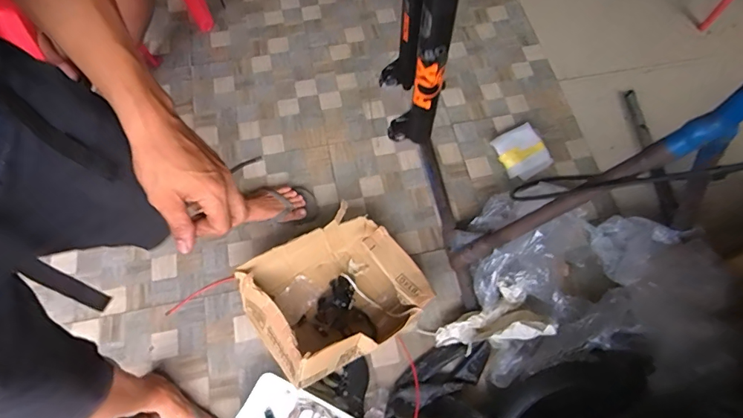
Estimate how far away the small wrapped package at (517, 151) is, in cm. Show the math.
Endpoints: (509, 129), (535, 175)
Physical size ≈ 16.1 cm
Apparent size = sqrt((535 - 509)^2 + (175 - 129)^2) = 53 px
Focal length ≈ 440 px
Depth = focal length * physical size / apparent size = 440 * 16.1 / 53 = 133.7 cm
